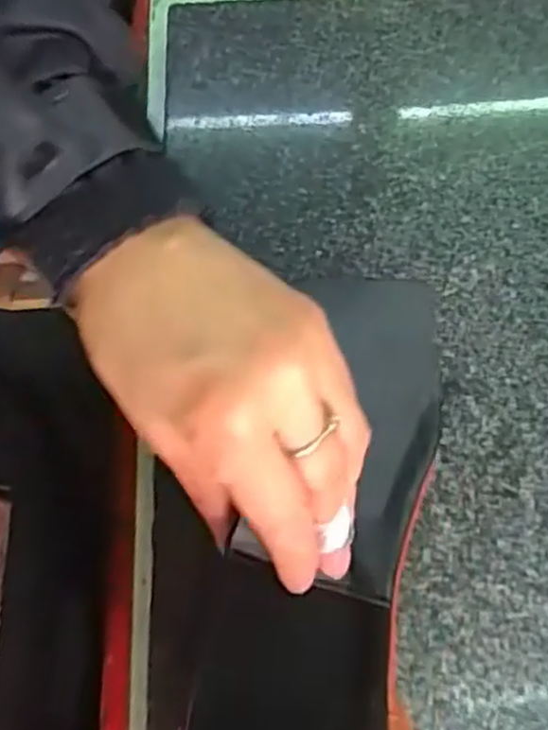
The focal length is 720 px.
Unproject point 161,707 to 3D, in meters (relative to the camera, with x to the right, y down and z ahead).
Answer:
(-0.036, 0.112, 0.268)

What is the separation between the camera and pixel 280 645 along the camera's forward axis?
0.879 ft

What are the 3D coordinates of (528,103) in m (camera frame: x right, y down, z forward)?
(0.135, -0.139, 0.348)

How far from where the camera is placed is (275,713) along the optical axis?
0.857 ft

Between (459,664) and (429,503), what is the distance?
0.06m

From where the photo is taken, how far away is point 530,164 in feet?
1.10

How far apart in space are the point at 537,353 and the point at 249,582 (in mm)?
149

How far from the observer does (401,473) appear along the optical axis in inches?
11.10

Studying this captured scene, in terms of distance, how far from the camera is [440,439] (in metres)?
0.29

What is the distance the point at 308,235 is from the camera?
1.071 feet

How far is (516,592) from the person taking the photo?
274 mm

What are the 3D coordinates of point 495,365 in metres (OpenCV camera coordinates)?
(0.096, -0.002, 0.302)

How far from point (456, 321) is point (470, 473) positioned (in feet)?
0.21

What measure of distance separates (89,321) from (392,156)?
0.604 ft

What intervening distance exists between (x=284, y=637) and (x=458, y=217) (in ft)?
0.63

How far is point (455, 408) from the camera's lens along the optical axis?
11.70 inches

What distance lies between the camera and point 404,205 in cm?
33.0
